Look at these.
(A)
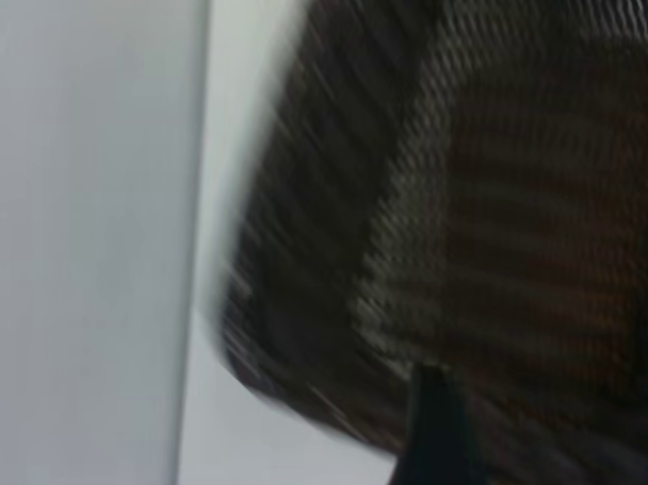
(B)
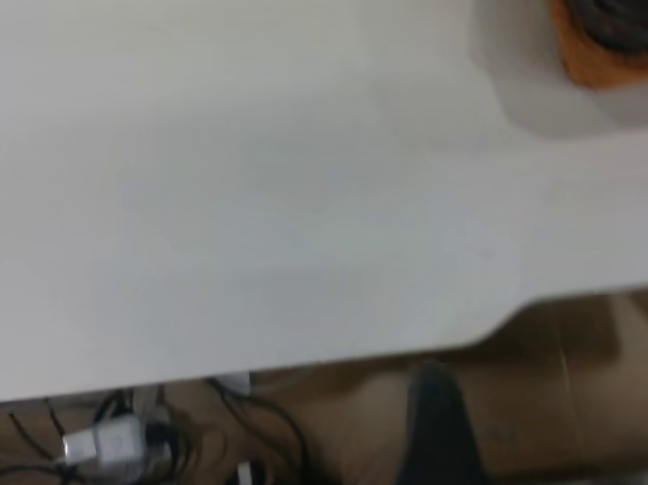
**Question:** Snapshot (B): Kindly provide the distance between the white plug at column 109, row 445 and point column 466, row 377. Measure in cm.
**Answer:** 66.9

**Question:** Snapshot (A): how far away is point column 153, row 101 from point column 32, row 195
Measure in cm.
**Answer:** 13.9

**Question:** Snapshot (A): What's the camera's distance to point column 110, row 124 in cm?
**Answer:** 57.9

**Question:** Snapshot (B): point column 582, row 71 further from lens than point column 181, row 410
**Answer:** nope

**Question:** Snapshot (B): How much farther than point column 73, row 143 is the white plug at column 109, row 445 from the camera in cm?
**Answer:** 64.5

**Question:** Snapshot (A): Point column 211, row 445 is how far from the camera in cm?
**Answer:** 61.1

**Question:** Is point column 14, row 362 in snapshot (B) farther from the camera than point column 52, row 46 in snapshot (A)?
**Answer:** nope

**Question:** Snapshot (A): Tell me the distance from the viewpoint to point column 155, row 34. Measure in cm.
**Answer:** 61.1

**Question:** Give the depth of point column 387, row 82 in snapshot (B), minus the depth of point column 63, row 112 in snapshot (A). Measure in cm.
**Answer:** -7.6

